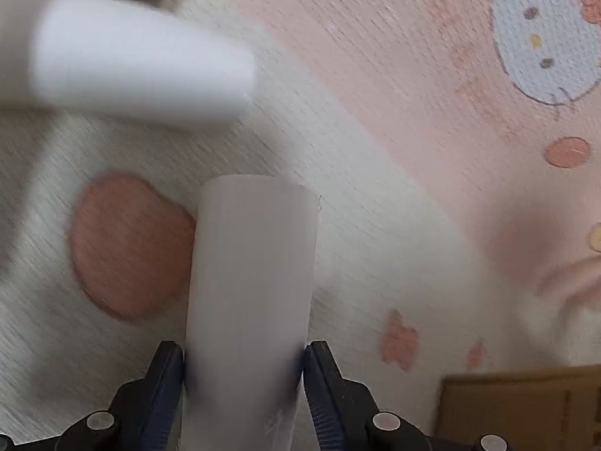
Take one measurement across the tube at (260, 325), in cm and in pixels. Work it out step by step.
Real size ≈ 4.0 cm
Edge pixels: (187, 318), (308, 330)
Apparent size = √((308 - 187)² + (330 - 318)²) = 122 px
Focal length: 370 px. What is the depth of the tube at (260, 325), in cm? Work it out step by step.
Distance = focal length × real size / apparent size = 370 × 4.0 / 122 = 12.1 cm
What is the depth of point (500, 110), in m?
0.29
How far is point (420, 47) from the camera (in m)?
0.24
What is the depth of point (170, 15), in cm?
11.0
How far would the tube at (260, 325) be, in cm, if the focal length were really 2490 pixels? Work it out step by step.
Distance = focal length × real size / apparent size = 2490 × 4.0 / 122 = 81.6 cm
